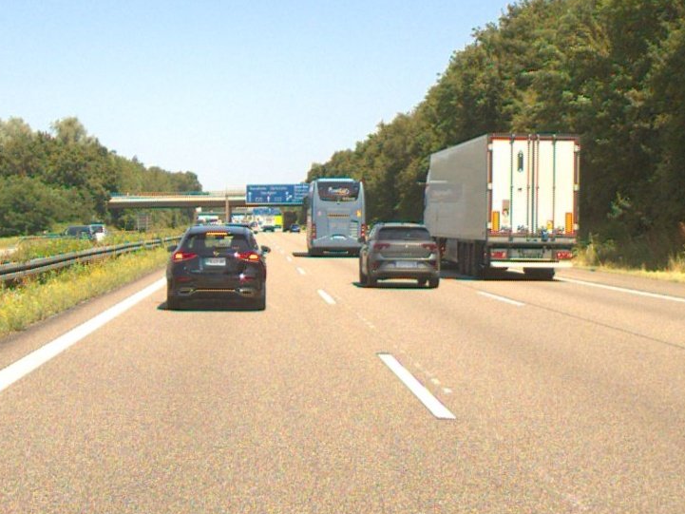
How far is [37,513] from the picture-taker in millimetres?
8201

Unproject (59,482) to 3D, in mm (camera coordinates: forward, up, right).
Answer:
(9178, -1290, -1701)

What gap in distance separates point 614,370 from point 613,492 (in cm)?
795

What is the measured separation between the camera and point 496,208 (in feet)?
138

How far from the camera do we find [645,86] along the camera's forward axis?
199 feet

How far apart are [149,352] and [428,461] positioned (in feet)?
29.2

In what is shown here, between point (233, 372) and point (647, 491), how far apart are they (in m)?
7.48

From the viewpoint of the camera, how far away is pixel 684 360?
1821 cm

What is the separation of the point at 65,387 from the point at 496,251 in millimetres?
29009

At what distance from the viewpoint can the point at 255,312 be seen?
27475 millimetres

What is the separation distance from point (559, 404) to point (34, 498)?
242 inches

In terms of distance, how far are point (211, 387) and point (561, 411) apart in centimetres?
349

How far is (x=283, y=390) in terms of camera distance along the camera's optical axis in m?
14.4

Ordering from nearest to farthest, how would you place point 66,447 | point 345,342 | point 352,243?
point 66,447 < point 345,342 < point 352,243

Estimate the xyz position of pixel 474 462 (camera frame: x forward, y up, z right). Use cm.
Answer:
(1028, -130, 87)

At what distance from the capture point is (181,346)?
19.6 m

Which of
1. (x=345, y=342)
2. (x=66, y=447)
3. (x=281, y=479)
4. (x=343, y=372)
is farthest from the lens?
(x=345, y=342)

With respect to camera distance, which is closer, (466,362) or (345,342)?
(466,362)

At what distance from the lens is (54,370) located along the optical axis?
16.2 m

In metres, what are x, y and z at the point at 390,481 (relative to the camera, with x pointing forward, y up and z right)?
(9.43, -1.30, 0.29)

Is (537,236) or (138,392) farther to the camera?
(537,236)

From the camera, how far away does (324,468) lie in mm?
9835

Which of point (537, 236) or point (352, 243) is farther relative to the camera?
point (352, 243)
